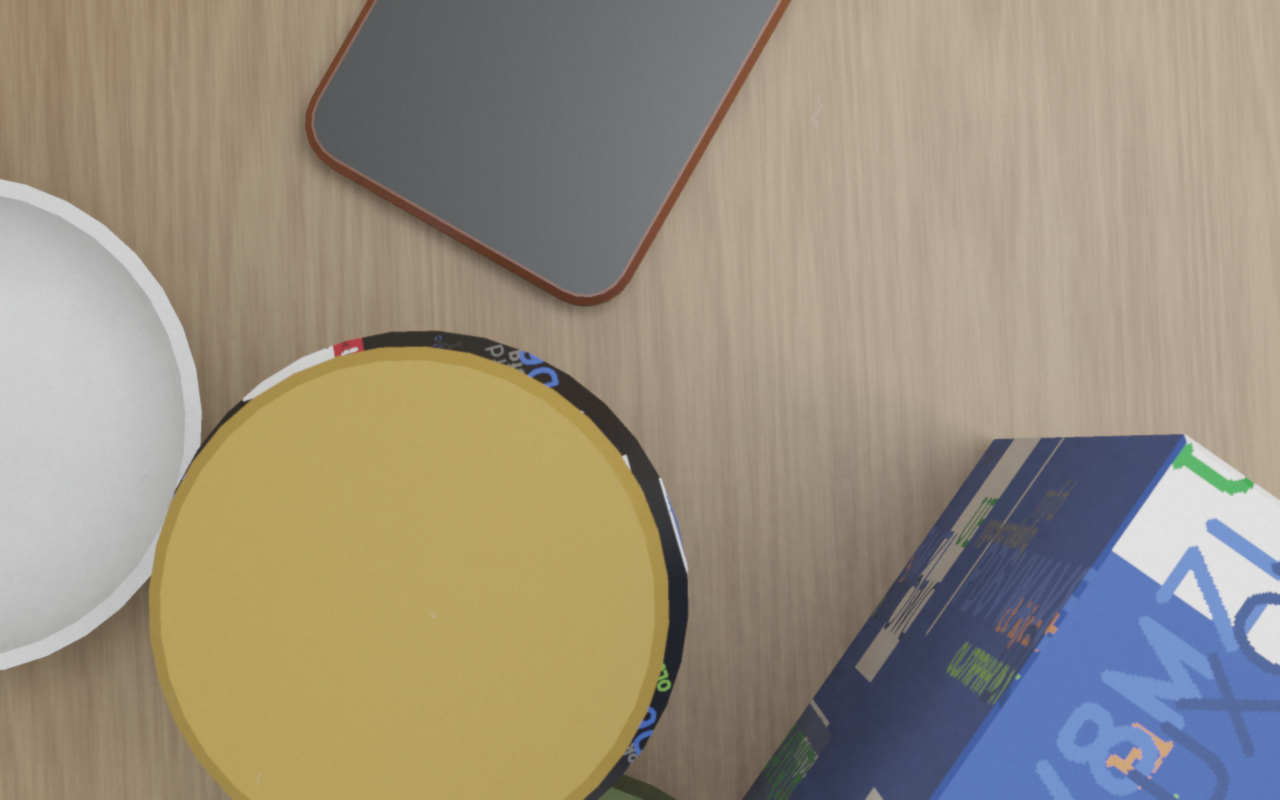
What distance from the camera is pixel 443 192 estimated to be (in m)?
0.463

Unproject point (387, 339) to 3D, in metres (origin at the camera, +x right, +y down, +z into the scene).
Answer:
(-0.038, -0.009, 0.353)

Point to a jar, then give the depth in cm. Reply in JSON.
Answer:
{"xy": [418, 581], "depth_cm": 33.3}

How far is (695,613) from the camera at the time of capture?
0.469m

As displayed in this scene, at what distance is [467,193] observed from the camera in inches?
18.22

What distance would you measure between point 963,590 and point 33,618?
18.2 centimetres

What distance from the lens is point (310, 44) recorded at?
0.472 m

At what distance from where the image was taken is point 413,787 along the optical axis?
33.3cm

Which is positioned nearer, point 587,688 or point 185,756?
point 587,688

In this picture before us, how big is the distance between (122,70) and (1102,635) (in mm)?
252

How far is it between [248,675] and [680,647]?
6.4 centimetres

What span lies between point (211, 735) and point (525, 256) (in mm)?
155

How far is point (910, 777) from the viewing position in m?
0.326

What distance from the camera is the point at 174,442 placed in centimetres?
45.3

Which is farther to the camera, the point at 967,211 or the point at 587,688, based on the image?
the point at 967,211

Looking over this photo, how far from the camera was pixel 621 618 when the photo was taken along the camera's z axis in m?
0.333

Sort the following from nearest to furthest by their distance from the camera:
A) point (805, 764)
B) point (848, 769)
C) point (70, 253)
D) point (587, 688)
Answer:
point (587, 688) < point (848, 769) < point (805, 764) < point (70, 253)

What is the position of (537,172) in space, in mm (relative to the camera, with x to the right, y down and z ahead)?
(-20, -45, 463)
